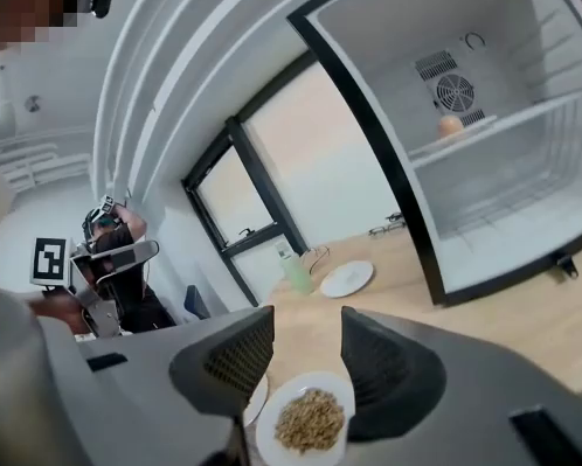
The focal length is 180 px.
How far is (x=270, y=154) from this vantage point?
1.164 meters

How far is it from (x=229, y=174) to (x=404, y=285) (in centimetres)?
143.8

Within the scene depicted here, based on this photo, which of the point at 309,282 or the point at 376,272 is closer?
the point at 376,272

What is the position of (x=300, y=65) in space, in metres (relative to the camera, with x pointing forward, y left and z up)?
(0.799, -0.036, 0.994)

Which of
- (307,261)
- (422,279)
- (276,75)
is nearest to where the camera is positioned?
(422,279)

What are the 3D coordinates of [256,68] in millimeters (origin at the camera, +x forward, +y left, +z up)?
(766, 220, 928)

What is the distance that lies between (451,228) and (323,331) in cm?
33.9

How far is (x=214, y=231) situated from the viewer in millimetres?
1748

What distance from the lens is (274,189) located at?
1.221 m

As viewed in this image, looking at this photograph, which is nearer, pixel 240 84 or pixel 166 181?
pixel 240 84

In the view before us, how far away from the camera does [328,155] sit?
96.4 centimetres

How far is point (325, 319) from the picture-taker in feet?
1.193

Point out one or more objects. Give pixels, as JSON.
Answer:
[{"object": "fridge", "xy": [497, 61]}]

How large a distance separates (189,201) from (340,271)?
68.86 inches

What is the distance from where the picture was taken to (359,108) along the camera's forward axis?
15.7 cm

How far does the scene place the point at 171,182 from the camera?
158.7cm

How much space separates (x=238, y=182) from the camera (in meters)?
1.378

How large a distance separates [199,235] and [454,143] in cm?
191.8
